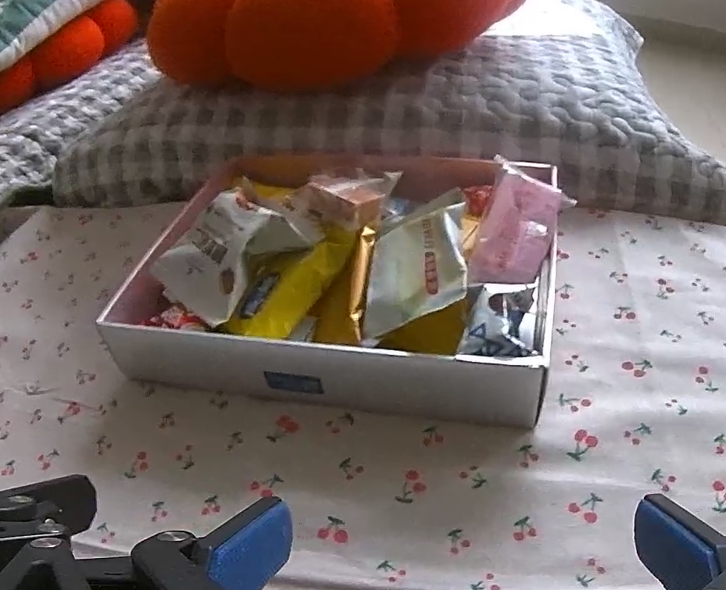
Input: How far away does the spot at pixel (x=13, y=373) sit from the point where this was shot (millimetres)? Return JSON.
Output: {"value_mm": 371}
Input: How far away does the spot at pixel (x=398, y=124) sit from the point where this was shot (millimetres)? Return JSON.
Output: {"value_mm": 451}
Input: How far away does the spot at pixel (x=64, y=37) sit from the point where this was shot (millimetres)? Return JSON.
Output: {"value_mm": 678}
Input: How far away does the spot at pixel (x=455, y=23) sit from the point where this was shot (millimetres)? Return JSON.
Output: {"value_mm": 431}
Input: How far away does the spot at pixel (x=146, y=162) sit from the point where this was shot (millimetres)? Return JSON.
Output: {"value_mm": 495}
